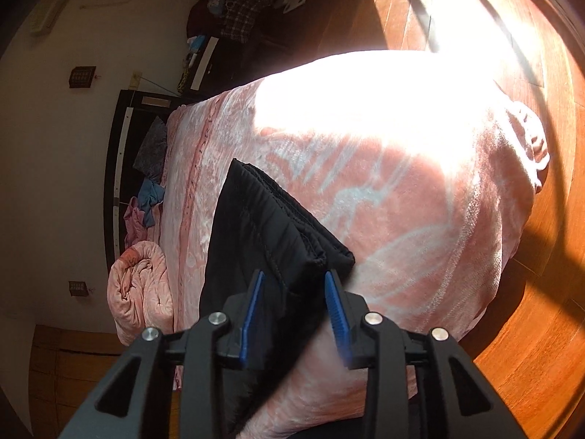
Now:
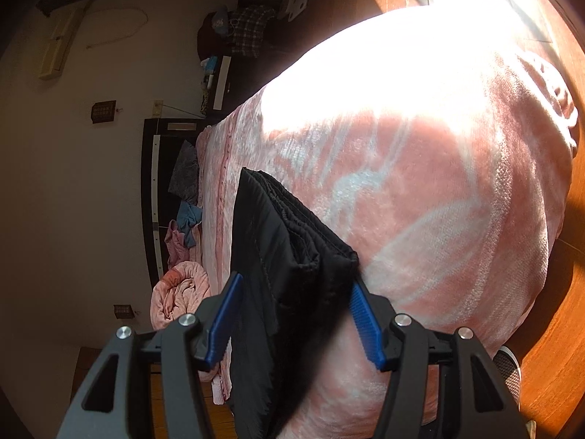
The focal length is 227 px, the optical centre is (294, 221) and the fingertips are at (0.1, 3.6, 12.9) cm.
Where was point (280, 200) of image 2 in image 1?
[276, 197]
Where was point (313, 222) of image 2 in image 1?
[311, 222]
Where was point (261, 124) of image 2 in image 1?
[253, 117]
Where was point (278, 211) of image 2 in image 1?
[281, 209]
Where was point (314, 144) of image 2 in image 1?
[318, 153]
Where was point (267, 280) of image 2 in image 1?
[276, 271]
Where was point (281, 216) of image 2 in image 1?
[285, 215]
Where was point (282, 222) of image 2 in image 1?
[290, 221]
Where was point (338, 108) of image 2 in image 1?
[343, 126]
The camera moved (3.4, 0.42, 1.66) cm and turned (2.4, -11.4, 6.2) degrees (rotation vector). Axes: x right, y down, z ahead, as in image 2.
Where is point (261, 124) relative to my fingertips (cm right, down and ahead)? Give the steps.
Match in image 1: (253, 117)
Lens distortion: too large to triangulate
Depth by eye ≈ 30.8 cm
Right of the camera ≈ -4.8 cm
Down from the camera ≈ -14.2 cm
From the fingertips = (right, down, depth) - fingertips = (-4.8, -14.2, 30.8) - (0.1, 3.6, 12.9) = (-4.9, -17.8, 17.9) cm
Between the fingers? no
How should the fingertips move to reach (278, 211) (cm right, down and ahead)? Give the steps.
Match in image 1: (281, 209)
Lens distortion: small
Corrected for the turn = (281, 209) rotated by (-2.4, 11.4, -6.2) degrees = (326, 217)
Shift in x = 326 - 278 = 48 px
Pixels from centre = 326 - 294 = 32 px
Depth = (focal length · move right - pixels from centre · move ahead) / shift = (227 · 3.4 - 32 · 1.66) / 48 = (771.8 - 53.12) / 48 = 718.68 / 48 = 15.0 cm
Right of the camera = (x - centre x) · depth / focal length = (278 - 294) · 15.0 / 227 = -1.1 cm
Down from the camera = (y - centre y) · depth / focal length = (211 - 221) · 15.0 / 227 = -0.7 cm
From the fingertips = (right, down, depth) - fingertips = (-1.1, -0.7, 15.0) - (0.1, 3.6, 12.9) = (-1.2, -4.3, 2.1) cm
Between the fingers? no
